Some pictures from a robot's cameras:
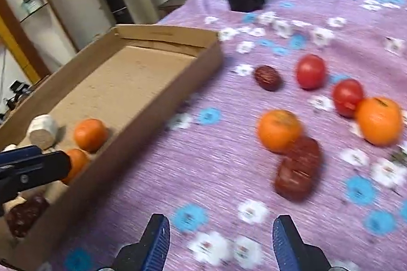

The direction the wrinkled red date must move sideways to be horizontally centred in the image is left.
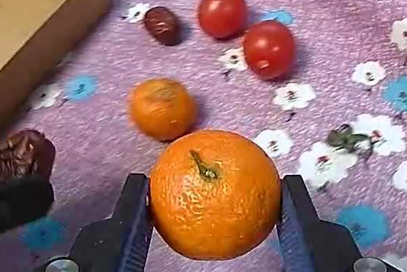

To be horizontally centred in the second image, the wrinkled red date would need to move right.
